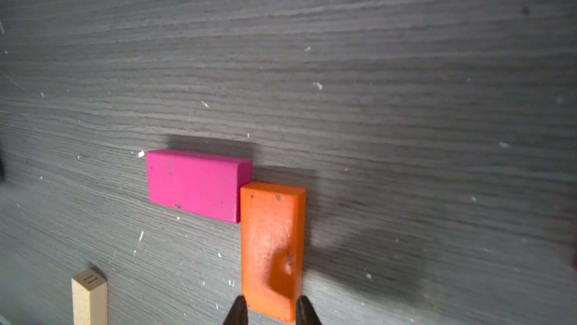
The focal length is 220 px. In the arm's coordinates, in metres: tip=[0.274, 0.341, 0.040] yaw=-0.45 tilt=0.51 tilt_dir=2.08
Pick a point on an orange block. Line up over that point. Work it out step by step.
Orange block: at (271, 247)
Spot straight below the gripper: (283, 296)
Gap right in the picture ≈ -0.006 m
Gap up in the picture ≈ 0.021 m
Picture right, in the arm's axes = (cos(yaw), sin(yaw)) = (cos(-0.45), sin(-0.45)) = (0.900, -0.435)
Picture up, in the arm's axes = (-sin(yaw), cos(yaw)) = (0.435, 0.900)
Move = gap right · picture right + gap up · picture up = -0.006 · (0.900, -0.435) + 0.021 · (0.435, 0.900) = (0.004, 0.022) m
Target = tip + move = (0.274, 0.341) + (0.004, 0.022) = (0.278, 0.363) m
Distance to move = √(0.004² + 0.022²) = 0.022 m
Lined up before the move (within 0.02 m)? 0.022 ≥ 0.02, so no
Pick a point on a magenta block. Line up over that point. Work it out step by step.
Magenta block: at (193, 186)
Spot straight below the gripper: (283, 296)
Gap right in the picture ≈ -0.050 m
Gap up in the picture ≈ 0.044 m
Picture right, in the arm's axes = (cos(yaw), sin(yaw)) = (cos(-0.45), sin(-0.45)) = (0.900, -0.435)
Picture up, in the arm's axes = (-sin(yaw), cos(yaw)) = (0.435, 0.900)
Move = gap right · picture right + gap up · picture up = -0.050 · (0.900, -0.435) + 0.044 · (0.435, 0.900) = (-0.026, 0.061) m
Target = tip + move = (0.274, 0.341) + (-0.026, 0.061) = (0.248, 0.402) m
Distance to move = √((-0.026)² + 0.061²) = 0.066 m
Lined up before the move (within 0.02 m)? 0.066 ≥ 0.02, so no
